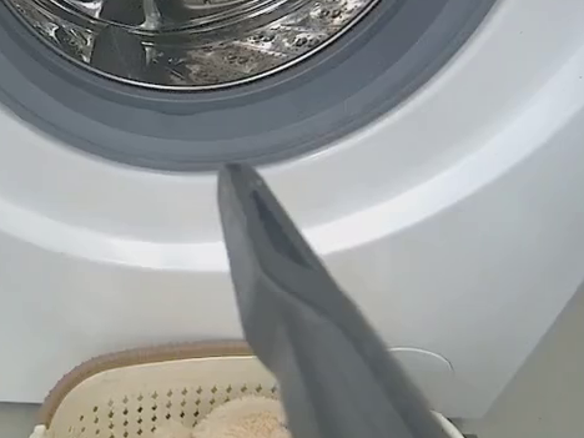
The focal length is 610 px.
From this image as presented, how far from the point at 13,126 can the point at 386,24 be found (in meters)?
0.255

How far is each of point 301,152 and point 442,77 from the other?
9.7cm

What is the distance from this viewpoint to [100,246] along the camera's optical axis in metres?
0.441

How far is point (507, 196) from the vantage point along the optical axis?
1.493 ft

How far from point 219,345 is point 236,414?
57 mm

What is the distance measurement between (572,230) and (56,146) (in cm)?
36.1

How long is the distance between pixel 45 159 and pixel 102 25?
356mm

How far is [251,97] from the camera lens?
1.471ft

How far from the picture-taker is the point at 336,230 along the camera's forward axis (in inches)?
18.53

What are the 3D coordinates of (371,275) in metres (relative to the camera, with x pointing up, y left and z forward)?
(-0.041, -0.053, 0.491)

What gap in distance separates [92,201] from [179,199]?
6.3cm

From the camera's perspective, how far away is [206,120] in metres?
0.432

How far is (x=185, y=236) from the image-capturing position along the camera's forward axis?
459mm

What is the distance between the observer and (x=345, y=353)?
7.6 centimetres

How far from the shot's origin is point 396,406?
0.071 metres

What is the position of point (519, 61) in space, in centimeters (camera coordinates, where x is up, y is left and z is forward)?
(9.5, -13.2, 40.6)

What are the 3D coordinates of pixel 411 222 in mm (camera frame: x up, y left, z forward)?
(-2, -76, 459)

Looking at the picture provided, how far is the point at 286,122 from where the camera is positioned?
41.3 cm
